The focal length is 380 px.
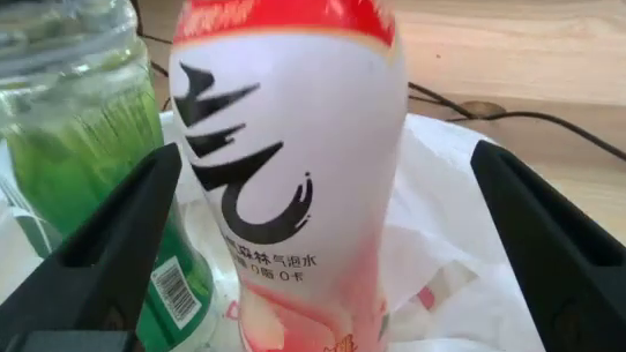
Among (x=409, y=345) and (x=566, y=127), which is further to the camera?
(x=566, y=127)

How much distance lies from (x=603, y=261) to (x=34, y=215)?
0.521 ft

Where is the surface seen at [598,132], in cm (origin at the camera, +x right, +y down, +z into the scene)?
(24.9, -3.8, 33.5)

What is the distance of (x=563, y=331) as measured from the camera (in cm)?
8.0

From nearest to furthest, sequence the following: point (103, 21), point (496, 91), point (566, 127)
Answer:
1. point (103, 21)
2. point (566, 127)
3. point (496, 91)

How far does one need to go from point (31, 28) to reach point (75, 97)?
22 millimetres

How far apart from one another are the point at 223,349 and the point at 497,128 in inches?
11.76

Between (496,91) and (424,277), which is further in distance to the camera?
(496,91)

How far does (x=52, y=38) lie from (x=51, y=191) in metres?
0.048

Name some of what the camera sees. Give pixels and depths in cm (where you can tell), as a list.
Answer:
- green bottle (72, 134): 11.7 cm
- pink bottle (303, 181)

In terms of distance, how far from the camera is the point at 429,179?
0.604 ft

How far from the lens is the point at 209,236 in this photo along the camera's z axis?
231 millimetres

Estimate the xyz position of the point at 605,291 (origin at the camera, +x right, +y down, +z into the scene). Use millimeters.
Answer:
(53, 21, 70)

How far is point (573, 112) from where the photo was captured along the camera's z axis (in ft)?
1.209

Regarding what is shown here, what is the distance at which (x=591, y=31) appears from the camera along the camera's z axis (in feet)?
1.172

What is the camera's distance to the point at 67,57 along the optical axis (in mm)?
110

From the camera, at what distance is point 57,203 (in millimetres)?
122

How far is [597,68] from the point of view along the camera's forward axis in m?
0.373
